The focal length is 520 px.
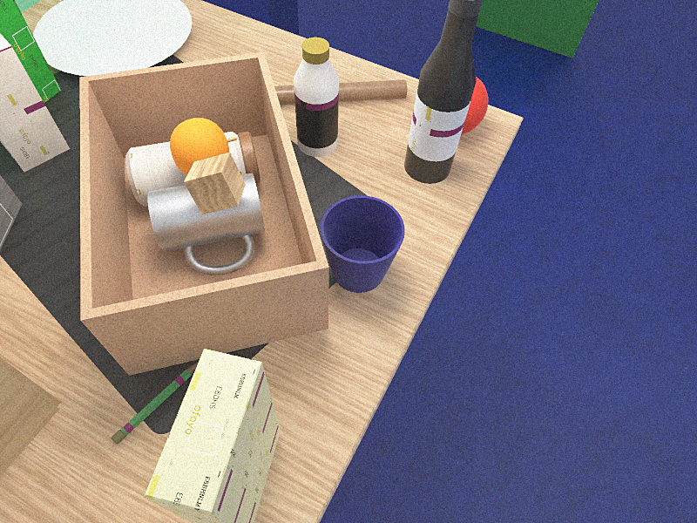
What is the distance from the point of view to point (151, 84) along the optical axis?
22.91 inches

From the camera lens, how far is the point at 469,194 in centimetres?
65.0

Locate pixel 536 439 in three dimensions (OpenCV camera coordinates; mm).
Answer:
(424, 402, 1179)

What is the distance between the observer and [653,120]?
1774mm

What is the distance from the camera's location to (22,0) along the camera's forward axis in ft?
2.98

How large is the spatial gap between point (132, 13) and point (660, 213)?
4.874 feet

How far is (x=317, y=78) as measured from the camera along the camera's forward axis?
0.58 meters

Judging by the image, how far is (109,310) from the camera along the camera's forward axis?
1.354 ft

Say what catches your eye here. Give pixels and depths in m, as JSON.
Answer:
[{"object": "bottle", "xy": [316, 99], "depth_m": 0.597}, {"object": "block", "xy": [215, 183], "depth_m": 0.481}, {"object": "box", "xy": [219, 444], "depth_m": 0.313}]

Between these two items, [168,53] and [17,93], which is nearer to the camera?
[17,93]

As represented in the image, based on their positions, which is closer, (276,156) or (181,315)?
(181,315)

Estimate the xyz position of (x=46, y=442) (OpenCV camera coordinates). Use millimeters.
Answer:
(-273, 164, 472)

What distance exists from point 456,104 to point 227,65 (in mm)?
259

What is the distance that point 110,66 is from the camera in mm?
741

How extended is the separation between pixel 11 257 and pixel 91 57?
13.57 inches

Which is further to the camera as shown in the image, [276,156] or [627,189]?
[627,189]

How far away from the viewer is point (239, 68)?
1.955 feet

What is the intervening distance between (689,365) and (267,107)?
1.24m
